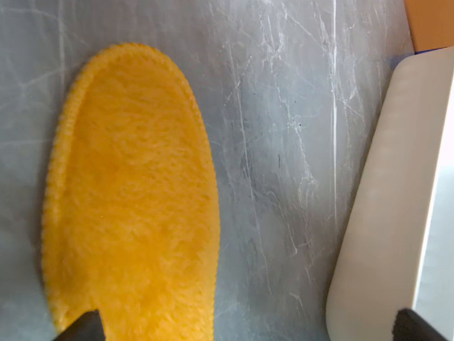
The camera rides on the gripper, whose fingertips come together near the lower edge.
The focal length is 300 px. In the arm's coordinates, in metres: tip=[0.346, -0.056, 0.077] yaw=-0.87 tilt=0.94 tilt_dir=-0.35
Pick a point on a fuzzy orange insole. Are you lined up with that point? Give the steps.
Fuzzy orange insole: at (132, 231)
Spot straight below the gripper: (151, 275)
Offset right in the picture ≈ -0.007 m
Offset up in the picture ≈ 0.021 m
Picture right, in the arm's axes = (cos(yaw), sin(yaw)) = (cos(-0.87), sin(-0.87)) = (0.645, -0.764)
Picture up, in the arm's axes = (-sin(yaw), cos(yaw)) = (0.764, 0.645)
Move = offset right × picture right + offset up × picture up = -0.007 × (0.645, -0.764) + 0.021 × (0.764, 0.645) = (0.012, 0.019) m
Target = tip + move = (0.346, -0.056) + (0.012, 0.019) = (0.358, -0.037) m
Distance to move = √(0.012² + 0.019²) = 0.022 m
Lined up (within 0.02 m)? 0.022 ≥ 0.02, so no
